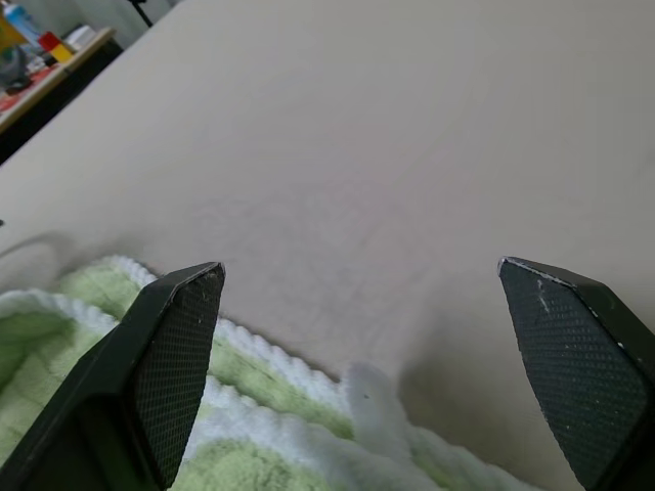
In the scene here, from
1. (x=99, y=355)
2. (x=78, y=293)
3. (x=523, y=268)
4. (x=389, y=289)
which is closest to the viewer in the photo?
(x=99, y=355)

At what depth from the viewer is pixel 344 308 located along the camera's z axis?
0.473 ft

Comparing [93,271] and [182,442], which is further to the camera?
[93,271]

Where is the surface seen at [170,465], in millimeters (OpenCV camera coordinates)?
(-27, 37, 68)

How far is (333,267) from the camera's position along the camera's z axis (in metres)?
0.158

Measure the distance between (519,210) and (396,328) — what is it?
5.7 centimetres

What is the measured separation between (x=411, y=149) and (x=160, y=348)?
142mm

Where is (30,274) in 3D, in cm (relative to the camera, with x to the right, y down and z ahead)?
(-20.2, 1.8, 27.2)

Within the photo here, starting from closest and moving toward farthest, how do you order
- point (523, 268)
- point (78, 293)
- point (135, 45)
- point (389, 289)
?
point (523, 268)
point (389, 289)
point (78, 293)
point (135, 45)

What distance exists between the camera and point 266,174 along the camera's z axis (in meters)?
0.216

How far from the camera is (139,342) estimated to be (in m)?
0.062

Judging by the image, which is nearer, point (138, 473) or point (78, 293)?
point (138, 473)

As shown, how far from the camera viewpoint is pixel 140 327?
0.065 meters

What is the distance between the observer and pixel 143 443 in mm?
61

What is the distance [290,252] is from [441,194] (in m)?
0.066

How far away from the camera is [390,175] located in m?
0.174

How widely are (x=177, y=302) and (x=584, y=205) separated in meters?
0.122

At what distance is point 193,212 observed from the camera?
22.6 cm

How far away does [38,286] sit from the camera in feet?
0.838

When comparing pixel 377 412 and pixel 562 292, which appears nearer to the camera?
pixel 562 292

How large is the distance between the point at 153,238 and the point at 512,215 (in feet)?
0.609

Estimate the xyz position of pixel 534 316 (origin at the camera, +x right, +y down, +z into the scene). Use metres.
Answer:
(0.044, 0.014, 0.085)
